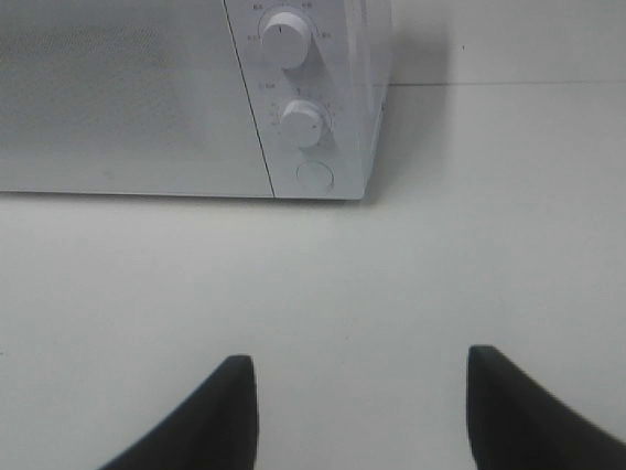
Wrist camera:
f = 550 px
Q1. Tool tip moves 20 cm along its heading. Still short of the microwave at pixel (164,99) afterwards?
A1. yes

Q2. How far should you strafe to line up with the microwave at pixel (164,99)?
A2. 15.7 cm left

